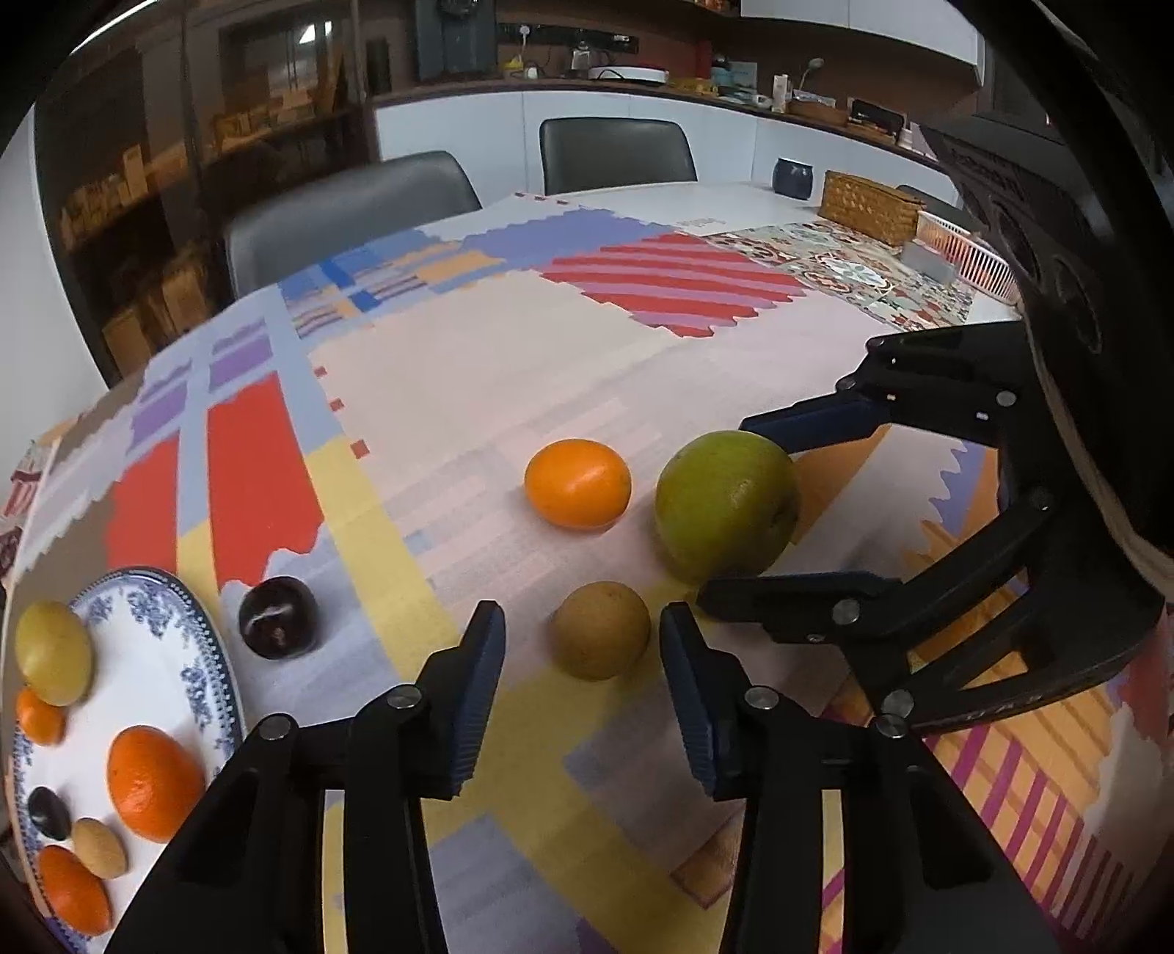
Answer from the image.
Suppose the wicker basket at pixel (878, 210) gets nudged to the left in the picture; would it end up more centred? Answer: yes
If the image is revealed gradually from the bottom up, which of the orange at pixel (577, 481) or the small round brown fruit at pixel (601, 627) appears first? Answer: the small round brown fruit
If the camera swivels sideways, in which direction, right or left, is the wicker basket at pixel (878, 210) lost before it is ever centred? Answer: left
